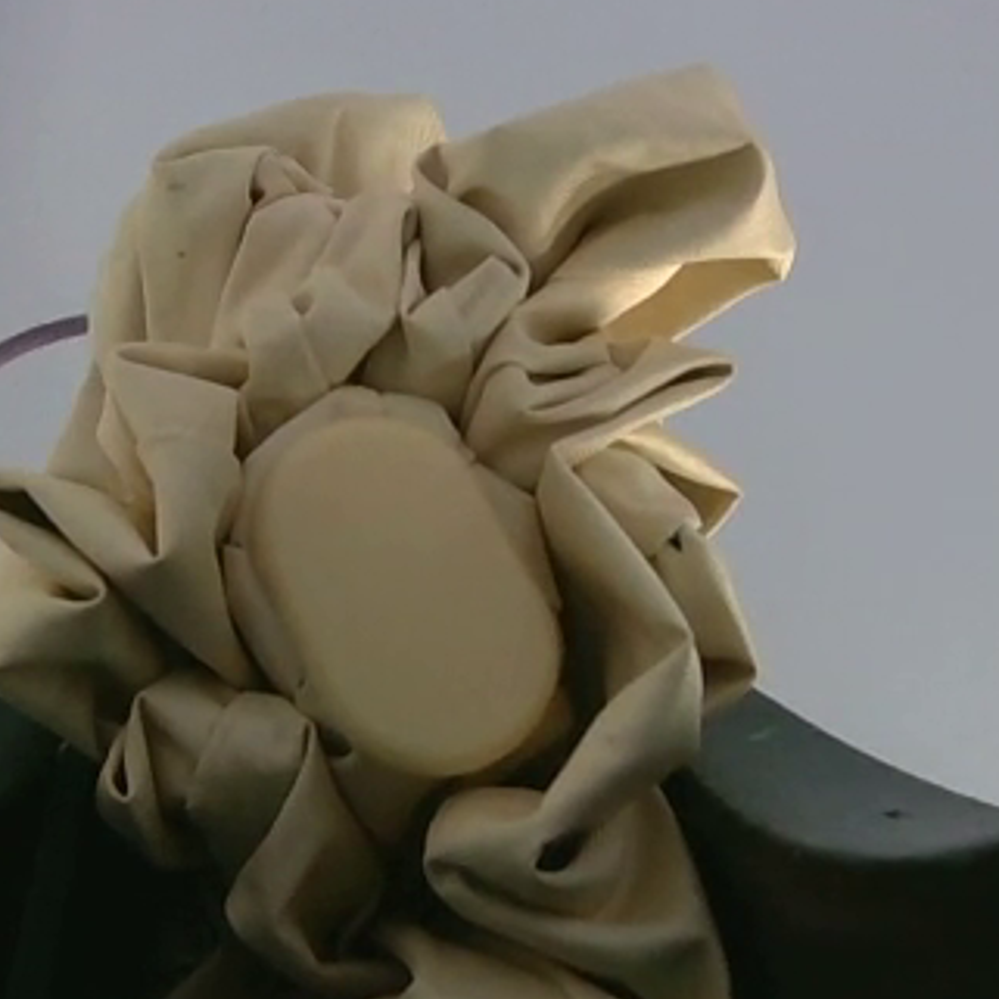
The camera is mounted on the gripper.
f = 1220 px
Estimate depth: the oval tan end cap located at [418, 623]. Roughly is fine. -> 8 centimetres.
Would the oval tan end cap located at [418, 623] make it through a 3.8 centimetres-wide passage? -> Yes.
